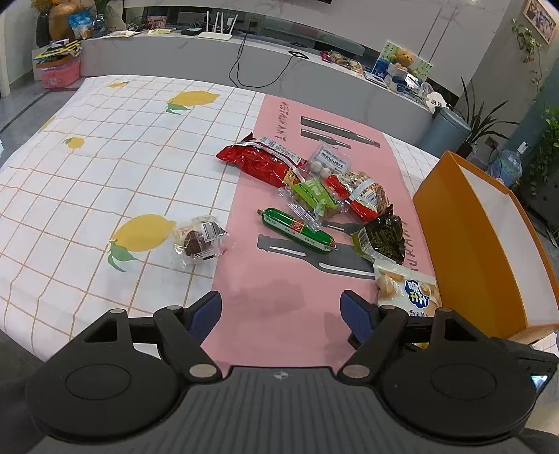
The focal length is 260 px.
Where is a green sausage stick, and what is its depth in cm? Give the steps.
Location: (319, 241)
Opposite edges: (257, 210), (334, 249)
Size in the image = √((334 − 257)² + (249 − 210)²) = 86 px
Physical size ≈ 9.3 cm
Distance from the camera = focal length × physical size / size in the image = 260 × 9.3 / 86 = 28.1 cm
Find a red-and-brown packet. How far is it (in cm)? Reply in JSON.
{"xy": [262, 158], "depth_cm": 32.1}
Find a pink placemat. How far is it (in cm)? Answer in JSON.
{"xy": [280, 319], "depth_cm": 22.8}
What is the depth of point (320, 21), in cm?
118.6
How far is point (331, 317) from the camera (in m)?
0.242
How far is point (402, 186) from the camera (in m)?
0.425
